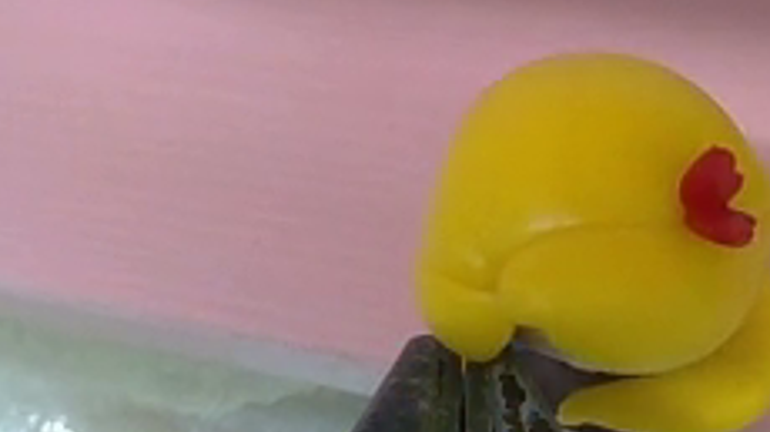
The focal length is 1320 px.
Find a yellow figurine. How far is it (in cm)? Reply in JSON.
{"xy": [607, 219], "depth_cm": 12.3}
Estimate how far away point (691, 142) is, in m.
0.127
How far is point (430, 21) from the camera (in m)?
0.193
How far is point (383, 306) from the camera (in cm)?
17.6
